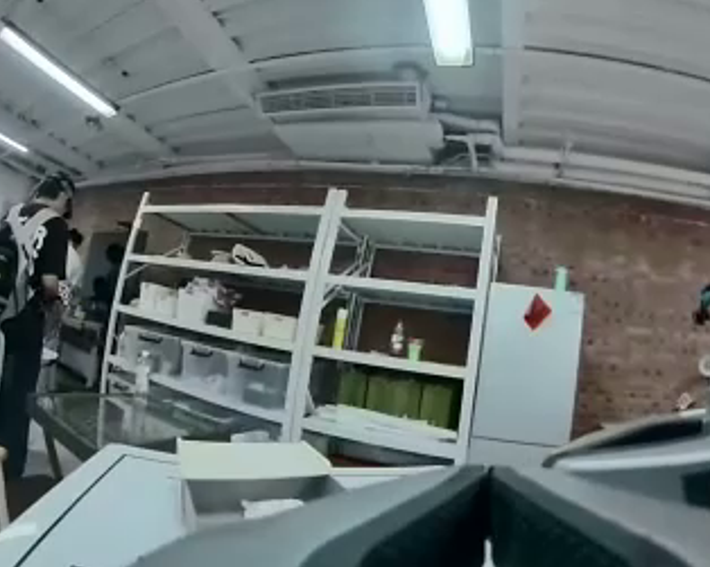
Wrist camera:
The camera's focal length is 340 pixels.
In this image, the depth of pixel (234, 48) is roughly 7.8 feet.
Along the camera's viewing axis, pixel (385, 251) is 9.2 feet out.
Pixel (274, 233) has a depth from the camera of 10.5 feet.
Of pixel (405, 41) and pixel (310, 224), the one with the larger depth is pixel (310, 224).
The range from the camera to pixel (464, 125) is 7.5 feet.
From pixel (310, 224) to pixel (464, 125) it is 4.4 feet.
